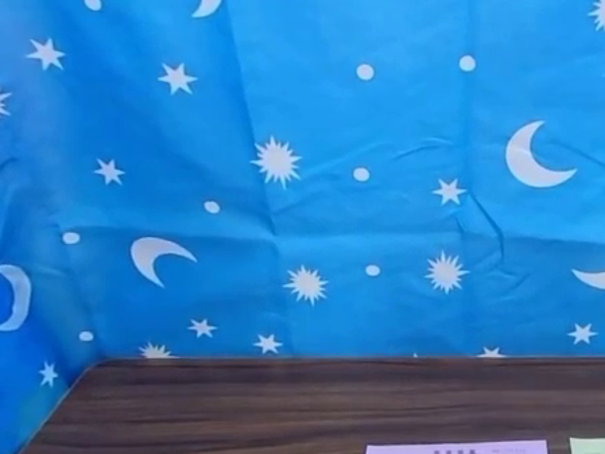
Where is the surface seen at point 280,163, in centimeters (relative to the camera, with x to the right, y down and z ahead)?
(-1.7, -6.5, 64.8)

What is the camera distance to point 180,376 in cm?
80.3

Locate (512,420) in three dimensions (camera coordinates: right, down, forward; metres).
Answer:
(0.202, 0.213, 0.618)

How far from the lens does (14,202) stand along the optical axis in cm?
72.4

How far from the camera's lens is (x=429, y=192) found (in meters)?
0.63

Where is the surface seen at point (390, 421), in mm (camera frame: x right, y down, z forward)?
(86, 216, 656)

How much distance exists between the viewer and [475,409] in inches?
25.35

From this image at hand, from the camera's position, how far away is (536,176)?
0.60m

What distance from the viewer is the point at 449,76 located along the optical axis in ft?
1.90

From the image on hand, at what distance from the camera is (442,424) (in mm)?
636

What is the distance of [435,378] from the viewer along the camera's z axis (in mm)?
708

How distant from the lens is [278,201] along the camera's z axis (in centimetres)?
67.1
